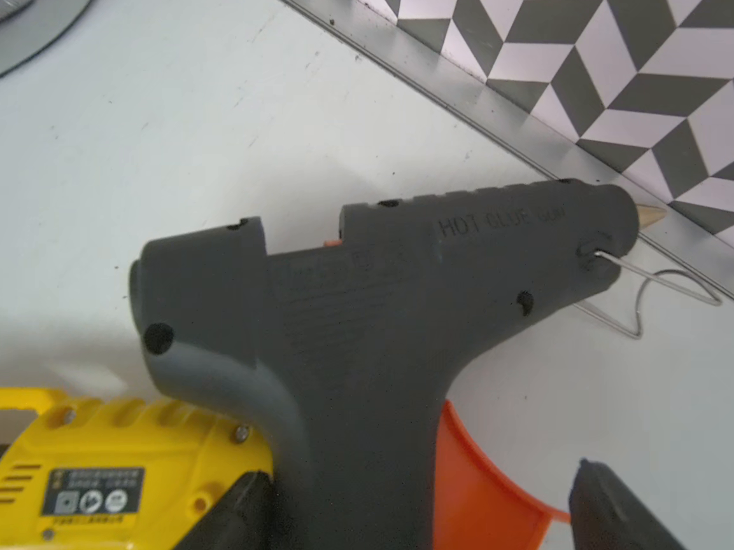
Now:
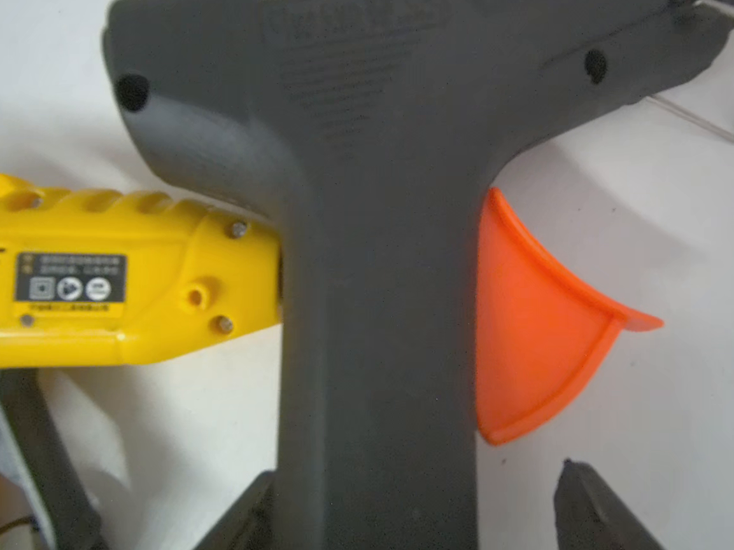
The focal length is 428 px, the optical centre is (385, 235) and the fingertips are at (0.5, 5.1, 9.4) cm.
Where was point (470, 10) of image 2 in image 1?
[432, 266]
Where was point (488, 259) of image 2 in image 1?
[442, 466]
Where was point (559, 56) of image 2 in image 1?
[499, 299]
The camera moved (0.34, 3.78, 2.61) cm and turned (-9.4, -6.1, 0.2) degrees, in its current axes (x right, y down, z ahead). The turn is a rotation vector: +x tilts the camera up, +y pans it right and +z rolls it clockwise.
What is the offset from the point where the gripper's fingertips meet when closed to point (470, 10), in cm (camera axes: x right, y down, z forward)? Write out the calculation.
Same point in image 1: (432, 266)
Lens distortion: small
Without the rotation = (432, 266) rotated by (9.4, 6.1, -0.2) degrees = (479, 195)
Shift in y = 195 − 10 = 185 px
Pixels from centre = 195 − 235 = -40 px
Depth = (focal length × move down − pixels from centre × move ahead) ÷ shift = (428 × 3.78 − (-40) × 2.61) ÷ 185 = (1617.84 − (-104.4)) ÷ 185 = 1722.24 ÷ 185 = 9.3 cm
Right of the camera ≈ 1.8 cm
Down from the camera ≈ -4.6 cm
Offset = (right, down, depth) − fingertips = (1.8, -4.6, 9.3) − (0.5, 5.1, 9.4) = (1.3, -9.7, -0.1) cm
Would closing now pinch that exact spot? no
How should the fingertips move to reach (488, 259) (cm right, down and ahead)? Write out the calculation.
Same point in image 1: (442, 466)
Lens distortion: small, but non-square pixels can throw off triangulation
Estimated depth ≈ 10.5 cm
Right of the camera = (x − centre x) × depth ÷ focal length = (488 − 385) × 10.5 ÷ 428 = 2.5 cm
Down from the camera = (y − centre y) × depth ÷ focal length = (259 − 235) × 10.5 ÷ 428 = 0.6 cm
Offset = (right, down, depth) − fingertips = (2.5, 0.6, 10.5) − (0.5, 5.1, 9.4) = (2.0, -4.5, 1.1) cm
Would closing now pinch that exact spot? no
